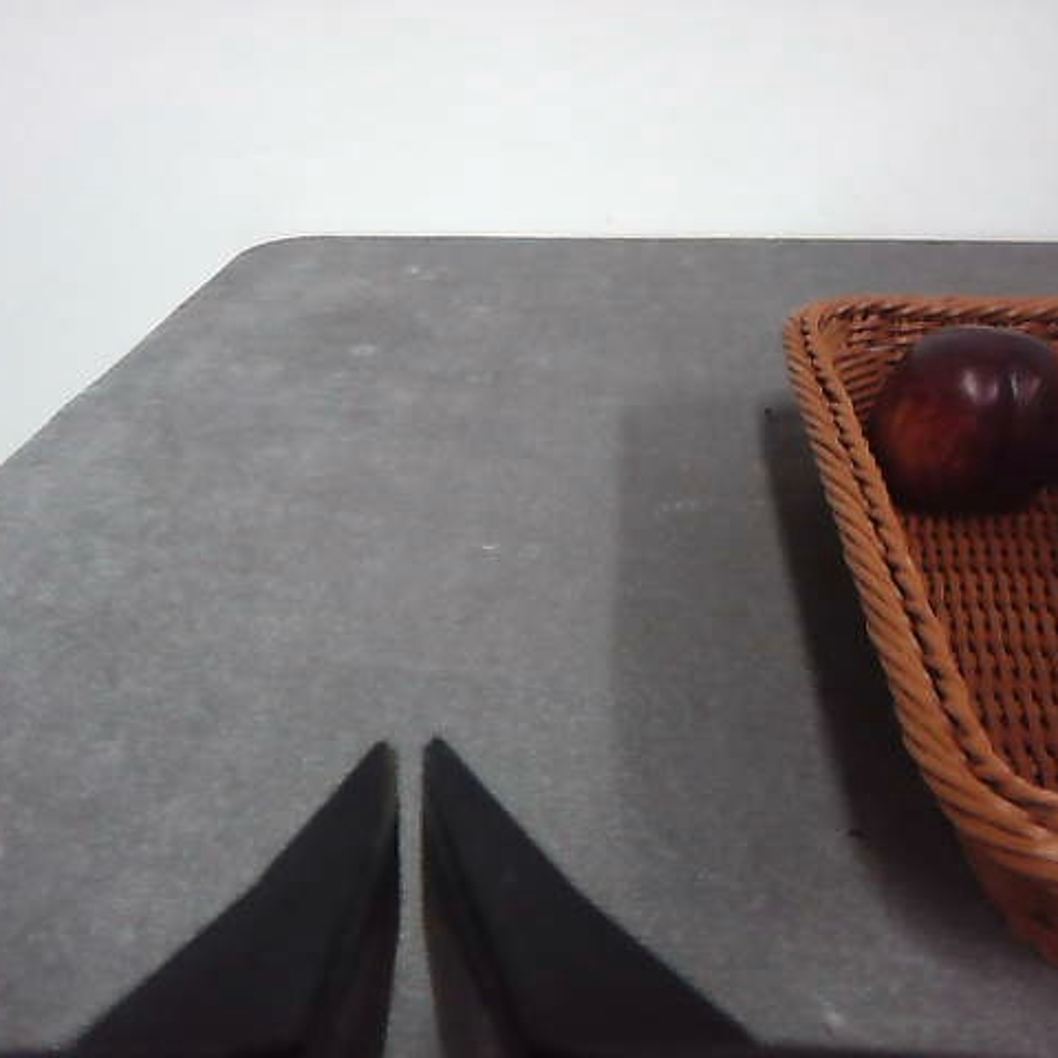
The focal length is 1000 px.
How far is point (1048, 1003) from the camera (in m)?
0.214
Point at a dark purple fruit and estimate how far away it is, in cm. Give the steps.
Position in the image: (975, 406)
Opposite edges: (969, 327), (969, 510)
Size in the image = 510 - 327 = 183 px
Physical size ≈ 6.3 cm
Distance = focal length * physical size / size in the image = 1000 * 6.3 / 183 = 34.4 cm
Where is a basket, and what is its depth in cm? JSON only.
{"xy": [979, 605], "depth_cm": 31.9}
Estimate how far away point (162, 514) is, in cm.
40.3
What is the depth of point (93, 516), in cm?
40.3
